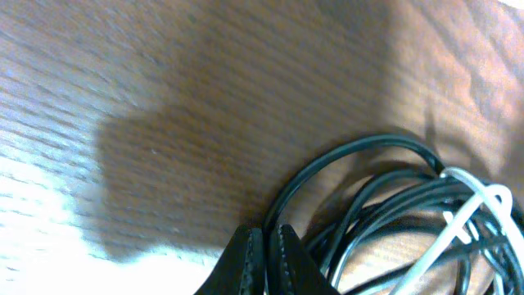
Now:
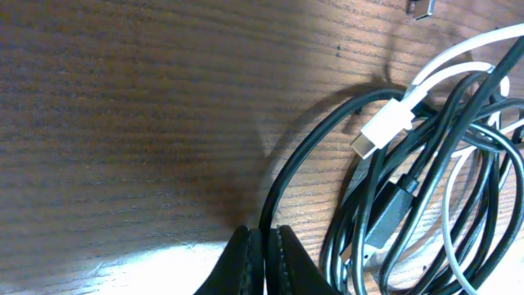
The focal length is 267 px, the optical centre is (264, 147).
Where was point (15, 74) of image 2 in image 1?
[252, 160]
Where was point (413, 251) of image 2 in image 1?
out of view
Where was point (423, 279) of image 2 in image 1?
out of view
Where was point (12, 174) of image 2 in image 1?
[217, 220]
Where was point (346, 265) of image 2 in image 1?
out of view
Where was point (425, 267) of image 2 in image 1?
out of view
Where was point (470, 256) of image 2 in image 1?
out of view
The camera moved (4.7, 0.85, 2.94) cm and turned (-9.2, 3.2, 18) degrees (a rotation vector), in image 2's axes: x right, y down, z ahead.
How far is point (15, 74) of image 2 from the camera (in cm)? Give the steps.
Same point in image 1: (252, 160)
Lens distortion: small
Without the rotation = (252, 160) rotated by (9.2, -3.2, -18) degrees = (235, 123)
Shift in x = 235 - 15 = 220 px
Pixels from centre = 235 - 264 = -29 px
Depth = (focal length × move right - pixels from centre × move ahead) / shift = (267 × 4.7 - (-29) × 2.94) / 220 = (1254.9 - (-85.26)) / 220 = 1340.16 / 220 = 6.1 cm
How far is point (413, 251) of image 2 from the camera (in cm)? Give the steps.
Same point in image 1: out of view, so can't triangulate
Estimated depth ≈ 15.8 cm
